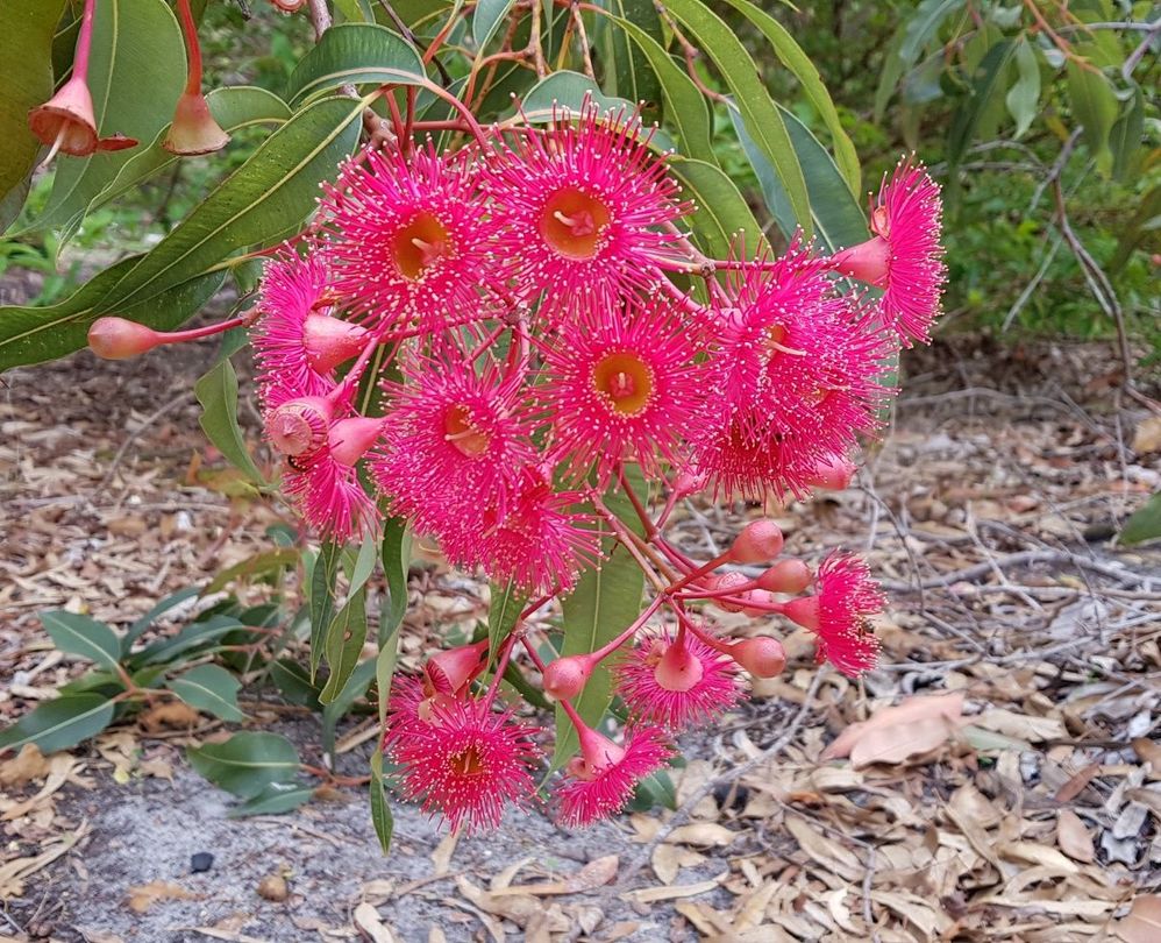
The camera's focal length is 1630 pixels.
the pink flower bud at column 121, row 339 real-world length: 2.1 centimetres
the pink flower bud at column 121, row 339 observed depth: 44.7 centimetres
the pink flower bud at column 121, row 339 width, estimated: 1.1 centimetres
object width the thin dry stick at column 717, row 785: 0.5 centimetres
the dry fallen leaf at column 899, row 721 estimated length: 7.6 centimetres
